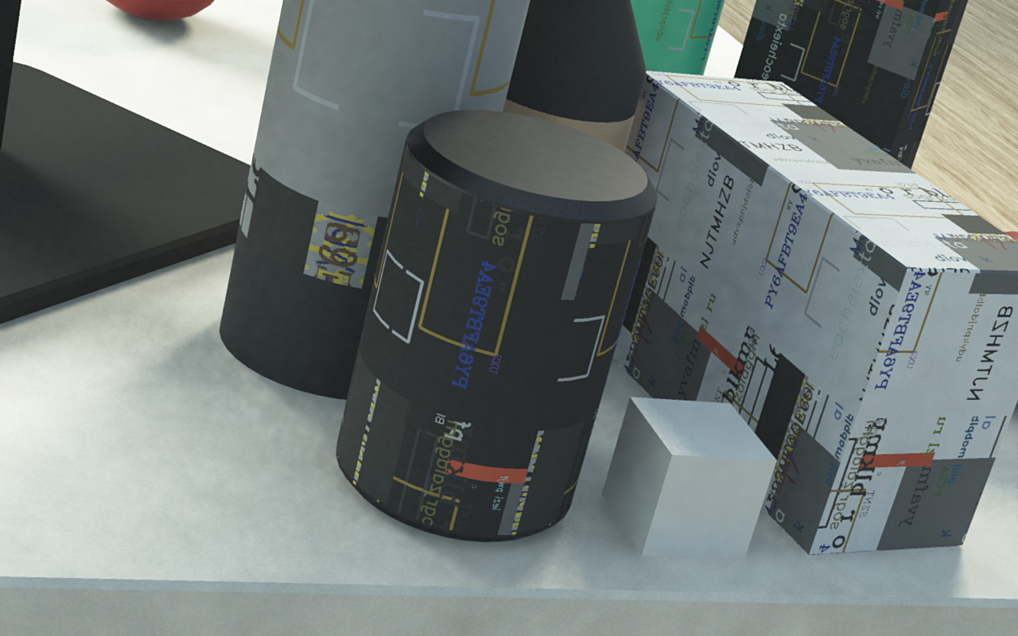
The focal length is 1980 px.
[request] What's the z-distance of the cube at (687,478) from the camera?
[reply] about 58.8 centimeters
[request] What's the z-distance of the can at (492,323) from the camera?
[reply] about 54.6 centimeters
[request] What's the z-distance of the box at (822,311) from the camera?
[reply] about 61.5 centimeters
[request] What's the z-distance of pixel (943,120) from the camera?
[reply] about 420.7 centimeters
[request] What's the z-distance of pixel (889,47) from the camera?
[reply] about 92.2 centimeters
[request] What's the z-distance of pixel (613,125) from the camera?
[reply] about 67.9 centimeters
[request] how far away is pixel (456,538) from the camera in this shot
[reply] about 57.8 centimeters
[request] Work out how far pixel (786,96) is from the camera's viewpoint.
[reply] about 72.0 centimeters
